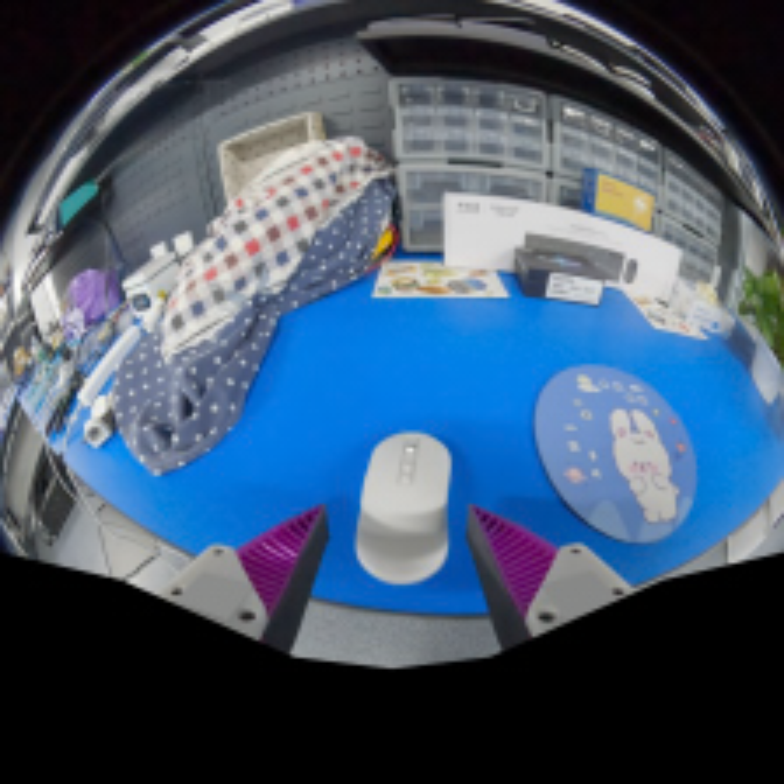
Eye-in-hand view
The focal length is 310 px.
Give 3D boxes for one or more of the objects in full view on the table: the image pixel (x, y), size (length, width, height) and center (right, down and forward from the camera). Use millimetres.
- white computer mouse: [407, 481], [111, 59, 28], [10, 81, 207] mm

